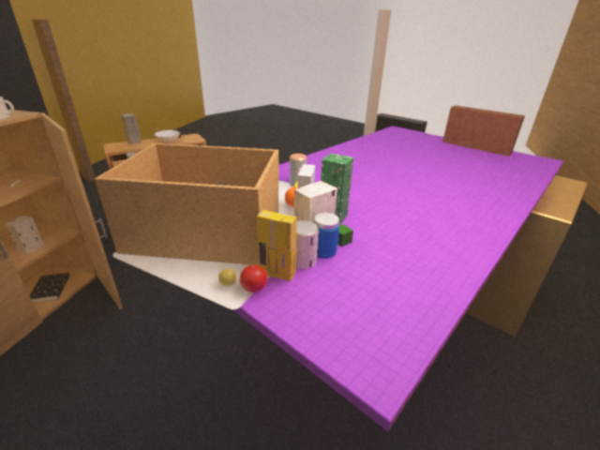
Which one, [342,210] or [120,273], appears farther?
[120,273]

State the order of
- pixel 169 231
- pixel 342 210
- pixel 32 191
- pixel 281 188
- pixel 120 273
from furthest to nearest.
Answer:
pixel 120 273
pixel 32 191
pixel 281 188
pixel 342 210
pixel 169 231

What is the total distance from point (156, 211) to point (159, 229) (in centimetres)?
5.2

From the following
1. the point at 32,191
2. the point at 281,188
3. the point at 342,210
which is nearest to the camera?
the point at 342,210

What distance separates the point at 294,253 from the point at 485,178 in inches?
42.75

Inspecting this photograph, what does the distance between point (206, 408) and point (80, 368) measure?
63.0 cm

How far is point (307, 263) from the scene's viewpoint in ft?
2.844

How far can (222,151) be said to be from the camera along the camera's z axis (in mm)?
1046

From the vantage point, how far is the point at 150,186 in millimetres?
802

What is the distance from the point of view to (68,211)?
1830 mm

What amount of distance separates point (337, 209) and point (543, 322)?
5.034ft

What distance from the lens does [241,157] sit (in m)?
1.049

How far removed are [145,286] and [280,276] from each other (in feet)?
4.798

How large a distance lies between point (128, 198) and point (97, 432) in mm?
1020

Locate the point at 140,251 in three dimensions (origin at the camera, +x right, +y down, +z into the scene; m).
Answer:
(-0.432, 0.072, 0.906)

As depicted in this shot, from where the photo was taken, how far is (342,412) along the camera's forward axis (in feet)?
4.470

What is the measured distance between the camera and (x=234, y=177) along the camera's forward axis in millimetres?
1087

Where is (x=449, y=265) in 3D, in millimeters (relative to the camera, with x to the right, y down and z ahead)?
(405, 111, 910)

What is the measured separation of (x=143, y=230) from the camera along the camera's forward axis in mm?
869

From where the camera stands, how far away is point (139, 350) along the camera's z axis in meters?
1.598

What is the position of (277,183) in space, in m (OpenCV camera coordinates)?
(-0.072, -0.131, 1.054)

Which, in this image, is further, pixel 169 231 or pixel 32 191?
pixel 32 191

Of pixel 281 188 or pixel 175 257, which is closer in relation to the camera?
pixel 175 257
